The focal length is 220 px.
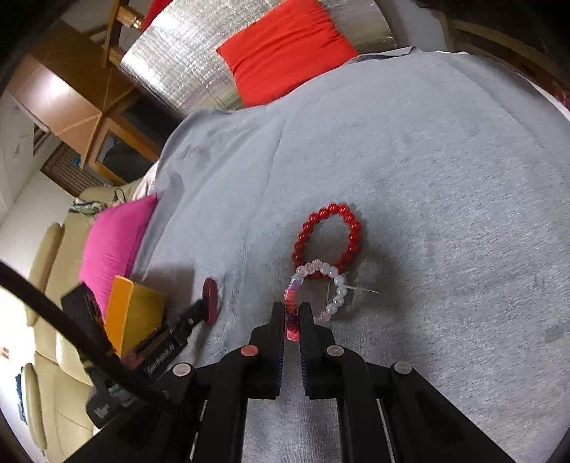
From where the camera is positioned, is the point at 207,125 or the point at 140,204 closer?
the point at 140,204

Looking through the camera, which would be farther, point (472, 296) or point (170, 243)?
point (170, 243)

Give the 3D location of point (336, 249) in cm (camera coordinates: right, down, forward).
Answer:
(3.8, 0.0, 17.0)

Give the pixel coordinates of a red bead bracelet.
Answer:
(328, 239)

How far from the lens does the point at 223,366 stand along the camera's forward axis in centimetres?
6.6

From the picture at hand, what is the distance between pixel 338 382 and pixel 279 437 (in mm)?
115

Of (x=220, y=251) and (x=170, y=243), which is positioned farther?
(x=170, y=243)

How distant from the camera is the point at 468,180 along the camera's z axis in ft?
0.418

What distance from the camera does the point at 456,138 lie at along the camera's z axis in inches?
5.67

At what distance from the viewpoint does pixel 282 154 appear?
11.30 inches

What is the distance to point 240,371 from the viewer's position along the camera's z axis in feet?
0.211

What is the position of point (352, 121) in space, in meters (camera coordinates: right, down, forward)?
(0.083, -0.164, 0.236)

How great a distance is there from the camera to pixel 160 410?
0.044 meters

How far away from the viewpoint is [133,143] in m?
0.701

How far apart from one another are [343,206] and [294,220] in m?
0.055

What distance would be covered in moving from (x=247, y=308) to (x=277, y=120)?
352 mm

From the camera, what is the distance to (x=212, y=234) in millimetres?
297

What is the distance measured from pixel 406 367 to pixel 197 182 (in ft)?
1.627
